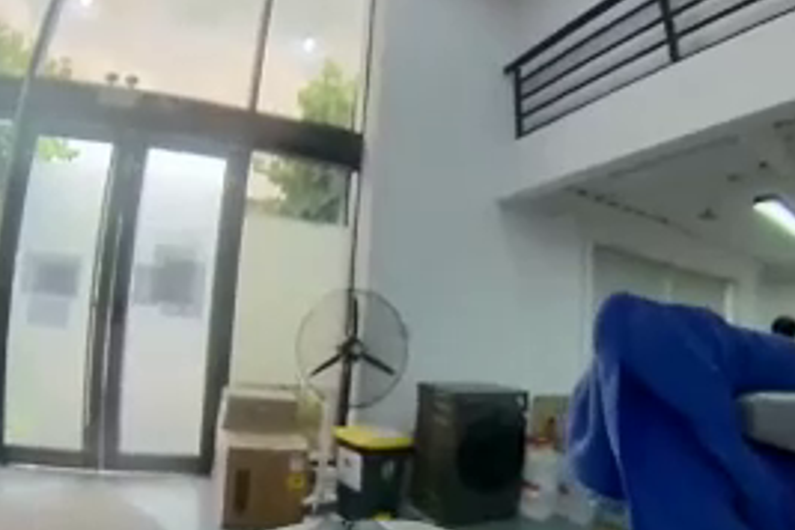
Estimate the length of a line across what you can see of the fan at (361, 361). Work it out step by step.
Real span ≈ 75.9 cm
Edge pixels: (316, 308), (388, 392)
Span in pixels = √((388 − 316)² + (392 − 308)²) = 111 px
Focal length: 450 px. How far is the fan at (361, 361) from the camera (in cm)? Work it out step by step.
Depth = focal length × real span ÷ span in pixels = 450 × 75.9 ÷ 111 = 307.7 cm
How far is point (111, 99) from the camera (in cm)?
283.3
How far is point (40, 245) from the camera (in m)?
2.740
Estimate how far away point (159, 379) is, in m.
3.003
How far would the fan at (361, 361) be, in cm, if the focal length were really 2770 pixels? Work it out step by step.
Depth = focal length × real span ÷ span in pixels = 2770 × 75.9 ÷ 111 = 1894.1 cm
